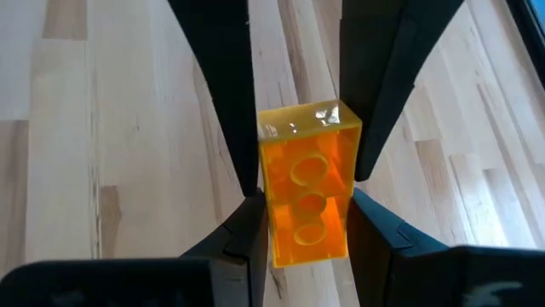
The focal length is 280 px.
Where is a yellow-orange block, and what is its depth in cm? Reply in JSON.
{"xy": [309, 132], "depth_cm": 8.3}
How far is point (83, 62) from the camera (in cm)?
22.6
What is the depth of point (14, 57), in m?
0.212
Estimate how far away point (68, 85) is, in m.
0.217
